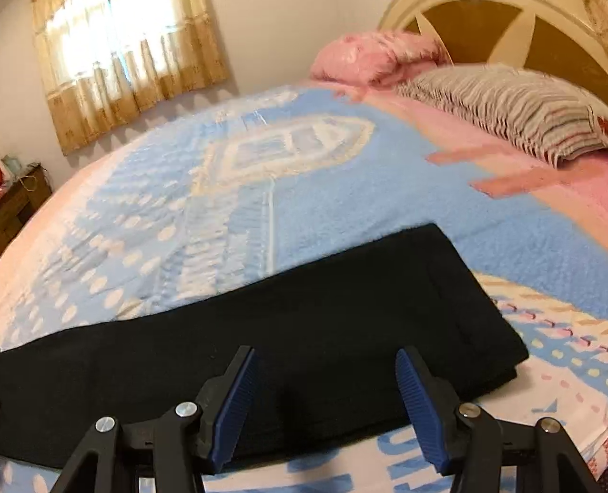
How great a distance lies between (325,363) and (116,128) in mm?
2600

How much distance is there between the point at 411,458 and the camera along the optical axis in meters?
0.09

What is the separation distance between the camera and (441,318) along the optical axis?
0.14 meters

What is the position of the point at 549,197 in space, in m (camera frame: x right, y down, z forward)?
(0.241, -0.057, 0.213)

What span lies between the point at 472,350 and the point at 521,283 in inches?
2.63

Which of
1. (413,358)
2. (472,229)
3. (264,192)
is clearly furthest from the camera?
(264,192)

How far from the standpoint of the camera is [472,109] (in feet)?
1.57

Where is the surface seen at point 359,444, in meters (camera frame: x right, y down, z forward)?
(0.023, 0.087, 0.106)

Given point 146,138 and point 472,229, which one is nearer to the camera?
point 472,229

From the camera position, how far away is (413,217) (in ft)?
0.80

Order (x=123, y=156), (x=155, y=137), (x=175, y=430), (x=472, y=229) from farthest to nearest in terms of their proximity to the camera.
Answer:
(x=155, y=137) → (x=123, y=156) → (x=472, y=229) → (x=175, y=430)

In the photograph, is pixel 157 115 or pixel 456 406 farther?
pixel 157 115

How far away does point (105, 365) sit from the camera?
0.19 metres

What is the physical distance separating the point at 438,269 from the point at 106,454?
178 mm

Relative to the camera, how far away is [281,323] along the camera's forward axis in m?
0.17

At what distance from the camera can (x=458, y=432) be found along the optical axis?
5.8 centimetres

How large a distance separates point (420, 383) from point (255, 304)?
12.9 cm

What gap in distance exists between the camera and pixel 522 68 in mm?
565

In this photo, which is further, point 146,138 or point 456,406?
point 146,138

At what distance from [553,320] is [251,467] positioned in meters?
0.18

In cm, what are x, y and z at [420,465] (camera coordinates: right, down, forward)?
(4.7, 8.9, 8.8)

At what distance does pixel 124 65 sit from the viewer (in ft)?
5.27

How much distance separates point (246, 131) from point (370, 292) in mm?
630
